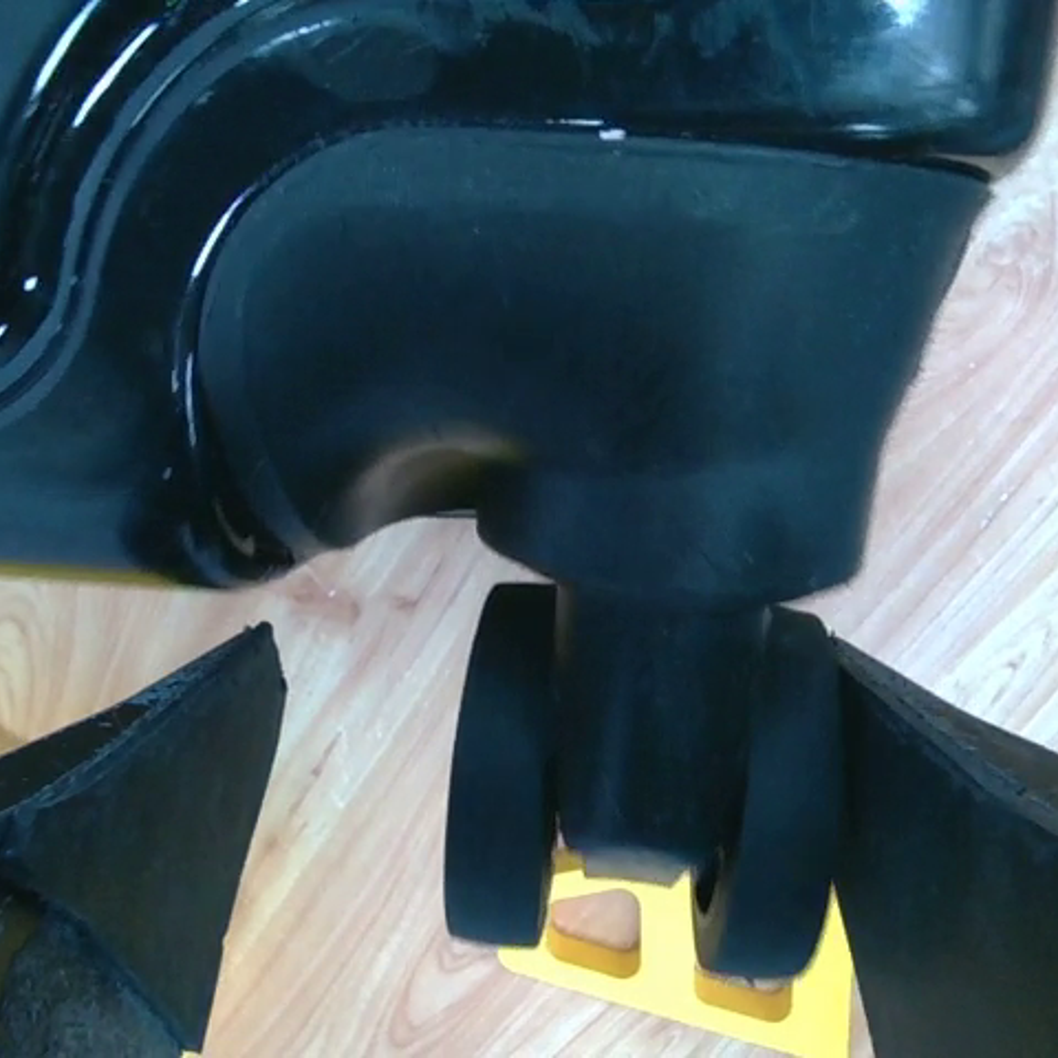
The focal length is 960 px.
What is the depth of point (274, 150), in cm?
8.2
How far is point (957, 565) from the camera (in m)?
0.30
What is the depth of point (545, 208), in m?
0.08
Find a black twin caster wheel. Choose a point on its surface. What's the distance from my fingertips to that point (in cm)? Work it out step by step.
Where the fingertips would meet: pixel (541, 651), depth ≈ 14.9 cm
Black twin caster wheel: pixel (653, 717), depth ≈ 10.5 cm
Forward = object depth - fingertip depth = 10.5 - 14.9 = -4.4 cm
Right of the fingertips ≈ 1.3 cm
Down from the fingertips ≈ 0.2 cm
Distance = √(forward² + right² + down²) = √((-4.4)² + 1.3² + 0.2²) = 4.6 cm
